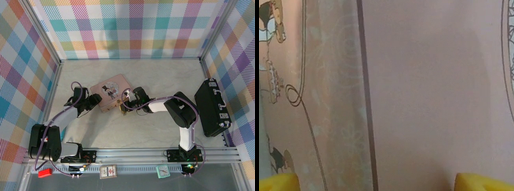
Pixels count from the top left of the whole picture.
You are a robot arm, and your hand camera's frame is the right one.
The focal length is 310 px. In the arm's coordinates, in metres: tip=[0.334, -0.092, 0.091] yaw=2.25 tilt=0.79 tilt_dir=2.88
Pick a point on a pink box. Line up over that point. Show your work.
Pink box: at (442, 41)
Where the gripper would land: (377, 189)
Error right in the picture ≈ 0.017 m
Error up in the picture ≈ 0.044 m
Picture right, in the arm's axes = (cos(yaw), sin(yaw)) = (cos(2.25), sin(2.25)) = (-0.628, 0.778)
Picture up, in the arm's axes = (-sin(yaw), cos(yaw)) = (-0.778, -0.628)
Move = error right * picture right + error up * picture up = 0.017 * (-0.628, 0.778) + 0.044 * (-0.778, -0.628) = (-0.045, -0.014) m
New position = tip + move = (0.334, -0.092) + (-0.045, -0.014) = (0.289, -0.106) m
Length of the move = sqrt((-0.045)^2 + (-0.014)^2) = 0.047 m
Already lined up (within 0.02 m)? 0.047 >= 0.02, so no
